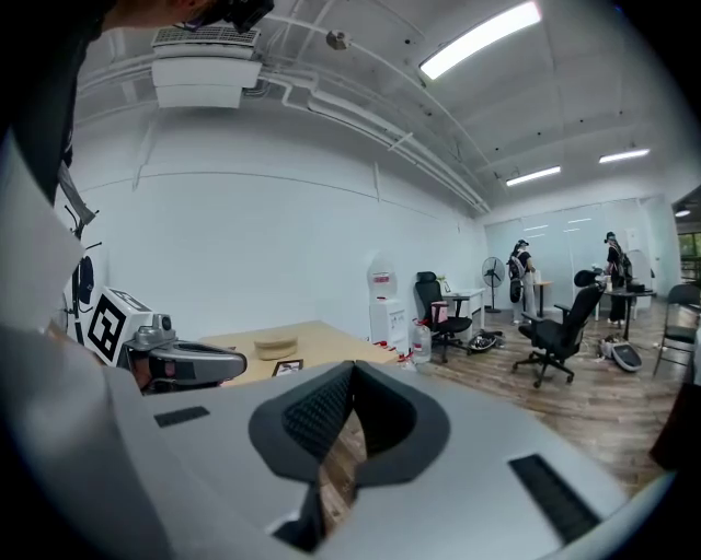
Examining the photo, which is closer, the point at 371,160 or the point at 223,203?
the point at 223,203

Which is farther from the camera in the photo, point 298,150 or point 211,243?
point 298,150

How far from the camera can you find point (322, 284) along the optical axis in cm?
156.4

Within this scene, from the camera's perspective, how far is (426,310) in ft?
7.003

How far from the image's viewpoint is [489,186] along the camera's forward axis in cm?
341.0

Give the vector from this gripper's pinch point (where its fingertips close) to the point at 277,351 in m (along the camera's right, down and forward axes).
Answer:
(-0.344, 0.275, 0.585)

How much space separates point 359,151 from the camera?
1926 millimetres

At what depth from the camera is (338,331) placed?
3.587ft

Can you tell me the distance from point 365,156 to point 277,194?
1.400 m

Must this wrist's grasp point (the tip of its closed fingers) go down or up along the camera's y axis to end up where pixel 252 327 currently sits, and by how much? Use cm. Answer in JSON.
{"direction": "down", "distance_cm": 33.0}

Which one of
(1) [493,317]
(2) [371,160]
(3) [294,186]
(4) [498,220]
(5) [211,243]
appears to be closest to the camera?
(5) [211,243]

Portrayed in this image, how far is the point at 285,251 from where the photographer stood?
139.0 cm

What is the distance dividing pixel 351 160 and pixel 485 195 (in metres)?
4.177

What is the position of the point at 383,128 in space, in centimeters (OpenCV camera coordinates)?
(36.6, -184.8, 155.6)

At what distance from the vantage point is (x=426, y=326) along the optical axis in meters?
1.990

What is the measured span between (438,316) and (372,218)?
1.457 m

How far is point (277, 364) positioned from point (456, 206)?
4.529m

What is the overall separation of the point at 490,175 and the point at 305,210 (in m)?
4.780

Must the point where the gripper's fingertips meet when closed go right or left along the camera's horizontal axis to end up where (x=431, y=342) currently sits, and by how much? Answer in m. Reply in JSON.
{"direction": "right", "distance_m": 0.992}

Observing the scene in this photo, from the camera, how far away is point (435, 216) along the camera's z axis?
9.145 ft

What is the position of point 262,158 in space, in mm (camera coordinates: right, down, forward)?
(-893, -1208, 1274)

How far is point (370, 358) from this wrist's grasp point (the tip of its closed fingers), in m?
0.631

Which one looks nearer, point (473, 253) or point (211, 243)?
point (211, 243)

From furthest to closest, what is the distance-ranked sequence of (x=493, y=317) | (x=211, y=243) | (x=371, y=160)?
1. (x=493, y=317)
2. (x=371, y=160)
3. (x=211, y=243)

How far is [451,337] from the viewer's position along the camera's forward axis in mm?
2148

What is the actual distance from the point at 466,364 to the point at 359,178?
263.5 centimetres

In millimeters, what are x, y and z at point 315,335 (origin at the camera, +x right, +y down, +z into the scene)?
(-248, 359, 1048)
